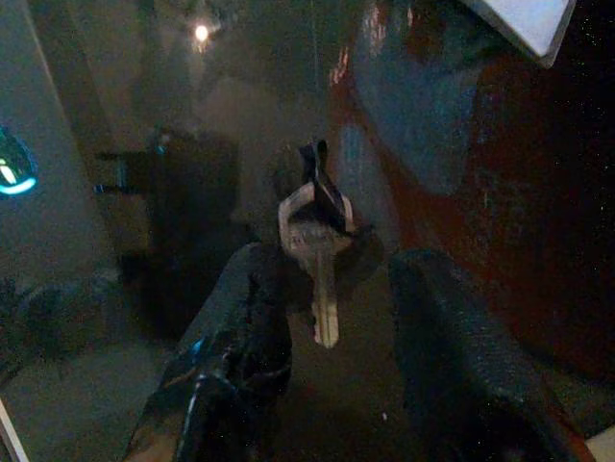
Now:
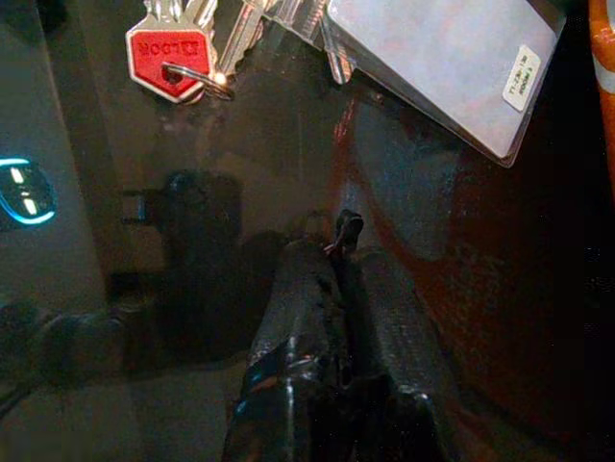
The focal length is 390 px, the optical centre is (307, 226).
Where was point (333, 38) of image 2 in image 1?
out of view
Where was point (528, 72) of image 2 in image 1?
out of view
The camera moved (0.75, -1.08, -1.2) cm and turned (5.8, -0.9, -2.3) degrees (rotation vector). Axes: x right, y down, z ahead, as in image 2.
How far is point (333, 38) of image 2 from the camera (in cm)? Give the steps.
Same point in image 1: out of view, so can't triangulate
Depth: about 10.4 cm
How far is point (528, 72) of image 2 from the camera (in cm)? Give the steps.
Same point in image 1: out of view, so can't triangulate
Depth: about 12.5 cm
